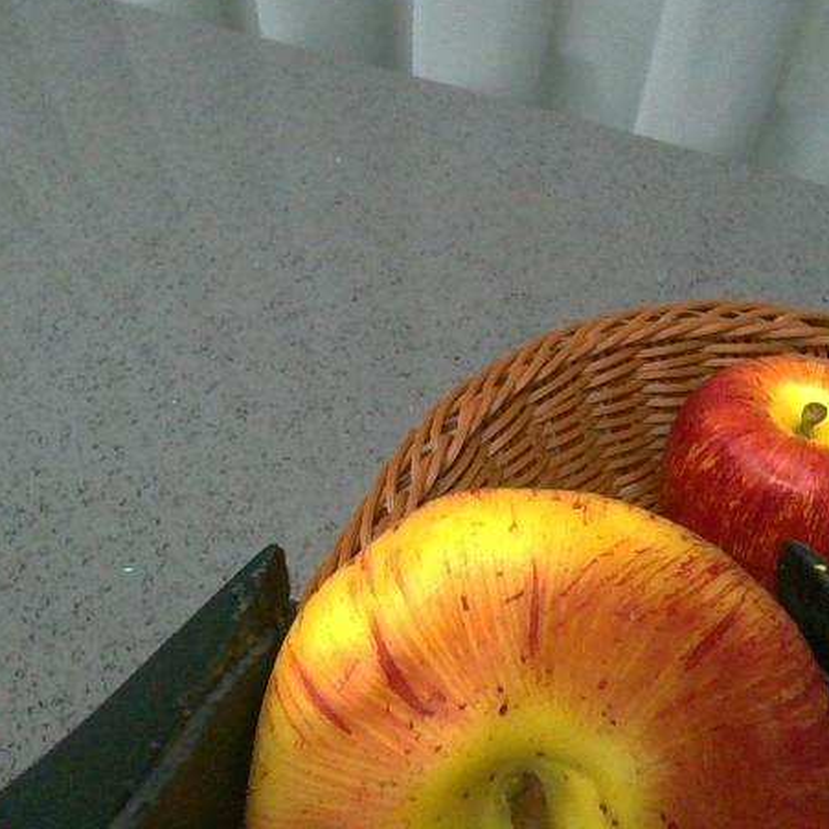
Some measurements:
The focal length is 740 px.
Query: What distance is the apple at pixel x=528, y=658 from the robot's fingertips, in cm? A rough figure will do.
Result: 3
